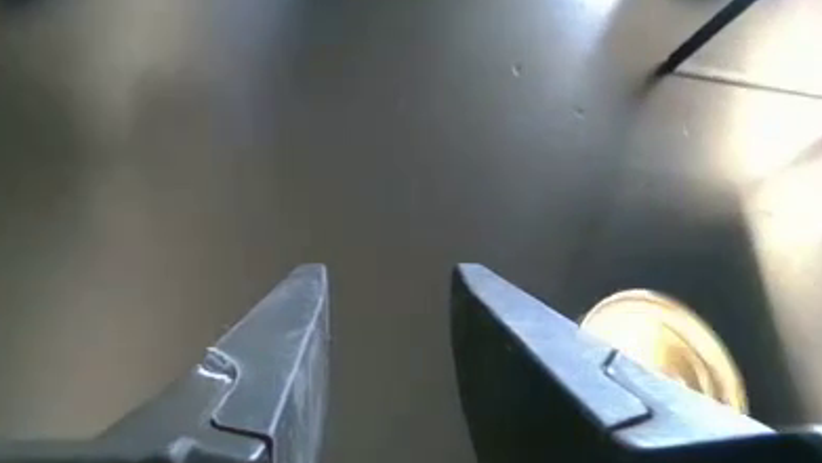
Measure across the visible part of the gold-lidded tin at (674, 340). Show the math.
Physical size: about 7.3 cm
Opposite edges: (600, 303), (739, 372)
Apparent size = sqrt((739 - 600)^2 + (372 - 303)^2) = 155 px
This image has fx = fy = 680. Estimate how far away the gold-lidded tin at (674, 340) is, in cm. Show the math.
Depth = focal length * physical size / apparent size = 680 * 7.3 / 155 = 32.0 cm
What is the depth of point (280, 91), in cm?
36.2
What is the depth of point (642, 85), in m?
0.434
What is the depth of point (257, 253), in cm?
32.0
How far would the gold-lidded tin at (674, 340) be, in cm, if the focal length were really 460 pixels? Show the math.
Depth = focal length * physical size / apparent size = 460 * 7.3 / 155 = 21.7 cm
